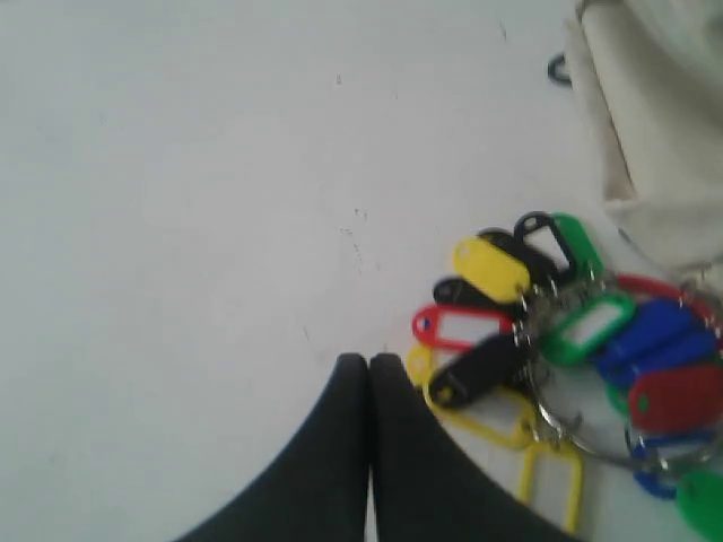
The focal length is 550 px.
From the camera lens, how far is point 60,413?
27.4 centimetres

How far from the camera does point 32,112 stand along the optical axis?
47.8cm

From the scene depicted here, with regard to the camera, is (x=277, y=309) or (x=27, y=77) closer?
(x=277, y=309)

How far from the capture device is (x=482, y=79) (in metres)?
0.397

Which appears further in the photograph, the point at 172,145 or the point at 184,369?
the point at 172,145

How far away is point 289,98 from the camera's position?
42.4cm

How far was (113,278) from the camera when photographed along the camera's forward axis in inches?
12.95

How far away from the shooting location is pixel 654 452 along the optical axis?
0.210 metres

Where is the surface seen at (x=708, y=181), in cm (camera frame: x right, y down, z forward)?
(15.1, -2.8, 24.3)

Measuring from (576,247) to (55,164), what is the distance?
36.8 centimetres

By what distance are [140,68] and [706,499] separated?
49.7cm

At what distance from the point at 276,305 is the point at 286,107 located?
7.18 inches

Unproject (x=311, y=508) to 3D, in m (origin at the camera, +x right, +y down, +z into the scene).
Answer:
(-0.006, 0.030, 0.065)

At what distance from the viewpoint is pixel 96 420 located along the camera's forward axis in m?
0.268

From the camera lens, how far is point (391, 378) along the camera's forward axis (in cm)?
10.2

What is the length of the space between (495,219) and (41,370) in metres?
0.254

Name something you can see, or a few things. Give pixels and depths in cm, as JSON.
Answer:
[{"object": "key tags", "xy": [565, 328], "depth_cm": 25.1}, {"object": "table", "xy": [171, 169], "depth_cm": 39.0}]

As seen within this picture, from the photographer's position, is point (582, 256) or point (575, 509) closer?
point (575, 509)
